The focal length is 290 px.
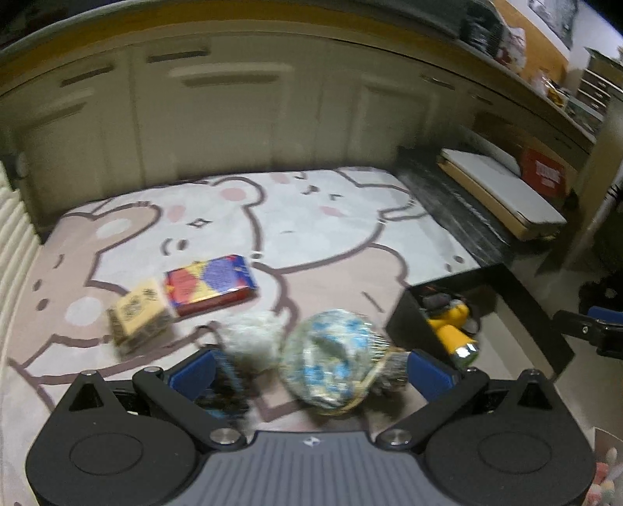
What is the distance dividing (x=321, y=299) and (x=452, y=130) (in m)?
0.599

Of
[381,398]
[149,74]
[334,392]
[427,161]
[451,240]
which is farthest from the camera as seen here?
[427,161]

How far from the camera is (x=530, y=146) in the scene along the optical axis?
0.636 m

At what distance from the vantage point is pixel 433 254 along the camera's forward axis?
1.449 ft

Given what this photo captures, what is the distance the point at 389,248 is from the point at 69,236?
53.6 cm

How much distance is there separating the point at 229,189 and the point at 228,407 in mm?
388

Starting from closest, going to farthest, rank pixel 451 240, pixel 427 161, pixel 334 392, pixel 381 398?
pixel 334 392
pixel 381 398
pixel 451 240
pixel 427 161

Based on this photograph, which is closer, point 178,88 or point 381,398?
point 381,398

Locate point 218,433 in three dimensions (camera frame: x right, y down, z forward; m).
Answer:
(-0.023, 0.036, 0.063)

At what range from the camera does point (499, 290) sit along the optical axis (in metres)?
0.361

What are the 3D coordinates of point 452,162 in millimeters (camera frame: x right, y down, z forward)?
(272, -239, 474)

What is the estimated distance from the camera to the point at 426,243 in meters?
0.460

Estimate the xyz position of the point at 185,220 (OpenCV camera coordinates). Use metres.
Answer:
(-0.194, -0.102, 0.415)

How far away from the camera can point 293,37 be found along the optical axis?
14.06 inches

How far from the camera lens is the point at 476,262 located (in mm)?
452

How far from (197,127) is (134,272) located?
28.7 cm

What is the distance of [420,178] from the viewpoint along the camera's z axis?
53.7 cm

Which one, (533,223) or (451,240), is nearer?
(533,223)

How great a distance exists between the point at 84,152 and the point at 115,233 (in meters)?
0.190

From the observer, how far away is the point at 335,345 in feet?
0.803

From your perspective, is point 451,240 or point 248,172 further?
point 248,172

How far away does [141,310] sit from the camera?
259mm

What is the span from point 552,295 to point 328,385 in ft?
2.903
